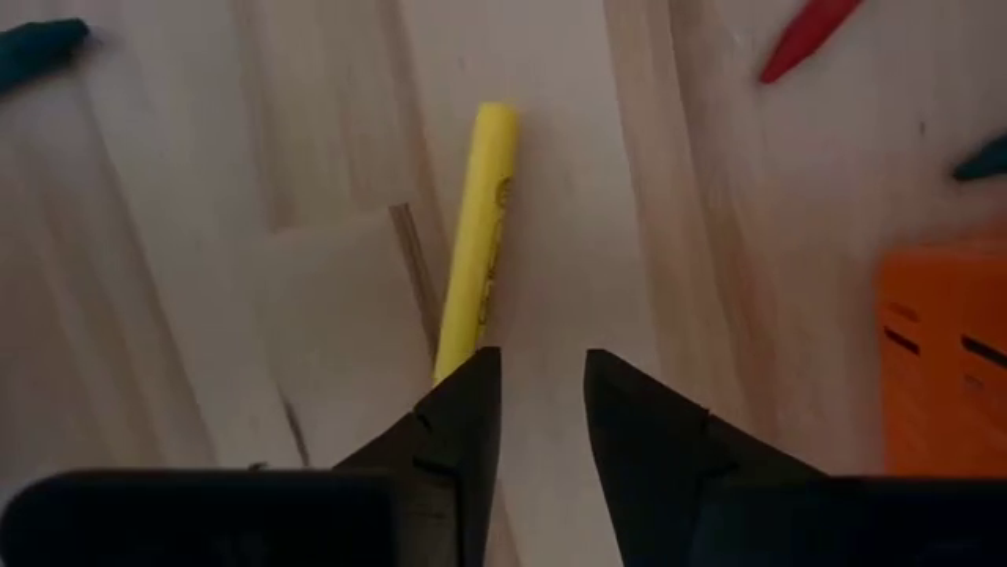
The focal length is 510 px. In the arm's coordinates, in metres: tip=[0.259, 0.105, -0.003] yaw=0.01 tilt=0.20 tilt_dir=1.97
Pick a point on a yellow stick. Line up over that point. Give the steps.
Yellow stick: pixel (477, 237)
Going straight down, the gripper lands at: (553, 360)
Error right in the picture ≈ -0.016 m
Error up in the picture ≈ 0.029 m
Picture right, in the arm's axes = (cos(yaw), sin(yaw)) = (cos(0.01), sin(0.01)) = (1.000, 0.010)
Picture up, in the arm's axes = (-sin(yaw), cos(yaw)) = (-0.010, 1.000)
Move = error right × picture right + error up × picture up = -0.016 × (1.000, 0.010) + 0.029 × (-0.010, 1.000) = (-0.016, 0.029) m
Target = tip + move = (0.259, 0.105) + (-0.016, 0.029) = (0.243, 0.134) m
Distance to move = √((-0.016)² + 0.029²) = 0.033 m
Lined up before moving (within 0.02 m)? 0.033 ≥ 0.02, so no
